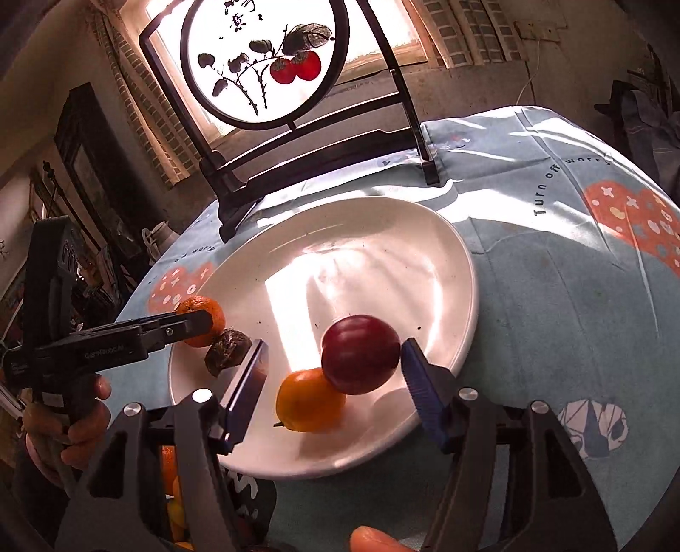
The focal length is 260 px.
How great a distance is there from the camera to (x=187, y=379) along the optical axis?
17.8cm

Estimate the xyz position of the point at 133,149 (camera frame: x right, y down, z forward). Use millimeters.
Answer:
(-1189, -745, 1039)

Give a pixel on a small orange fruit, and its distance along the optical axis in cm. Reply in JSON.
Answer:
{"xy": [309, 400], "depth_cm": 11.9}

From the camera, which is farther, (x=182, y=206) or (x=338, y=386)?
(x=182, y=206)

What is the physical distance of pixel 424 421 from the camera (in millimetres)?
79

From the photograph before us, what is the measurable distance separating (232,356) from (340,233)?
158 millimetres

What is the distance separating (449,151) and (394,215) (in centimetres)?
18.5

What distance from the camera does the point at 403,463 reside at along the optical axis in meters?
0.10

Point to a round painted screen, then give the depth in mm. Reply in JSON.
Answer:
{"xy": [264, 64], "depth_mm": 268}

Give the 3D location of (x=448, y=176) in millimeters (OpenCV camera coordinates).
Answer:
(133, -120, 275)

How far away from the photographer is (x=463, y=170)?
0.27m

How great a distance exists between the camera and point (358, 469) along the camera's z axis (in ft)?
0.36

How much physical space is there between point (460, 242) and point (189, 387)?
229mm

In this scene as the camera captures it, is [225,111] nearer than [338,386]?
No

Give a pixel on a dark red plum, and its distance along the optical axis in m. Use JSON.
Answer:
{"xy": [360, 355], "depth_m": 0.107}

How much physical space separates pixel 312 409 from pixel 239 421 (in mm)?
51

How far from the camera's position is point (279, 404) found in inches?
4.94

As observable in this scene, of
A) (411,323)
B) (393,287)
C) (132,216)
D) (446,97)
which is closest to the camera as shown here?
(411,323)

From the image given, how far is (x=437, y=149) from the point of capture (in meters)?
0.35

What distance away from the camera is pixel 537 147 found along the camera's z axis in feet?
0.75
